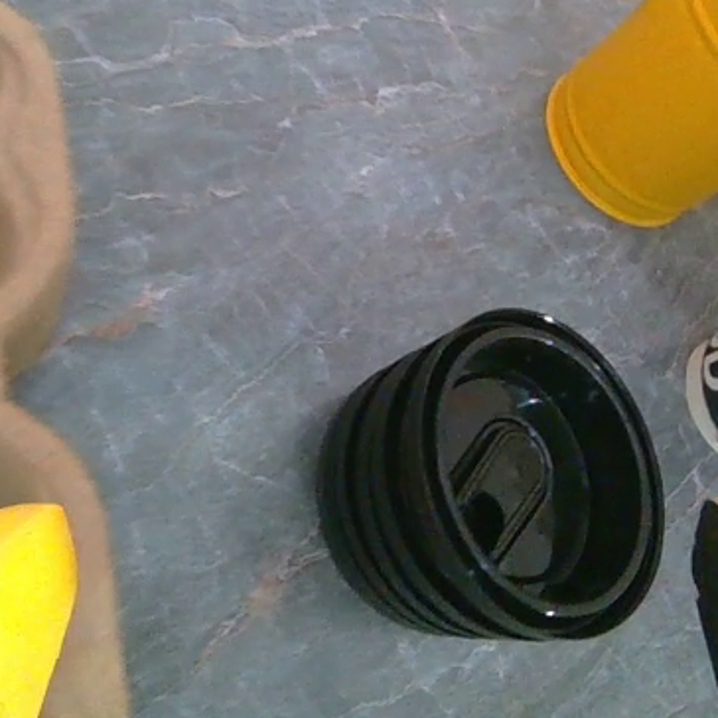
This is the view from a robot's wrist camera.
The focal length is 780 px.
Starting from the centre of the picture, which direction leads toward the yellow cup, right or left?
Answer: right
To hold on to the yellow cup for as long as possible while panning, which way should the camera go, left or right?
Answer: right
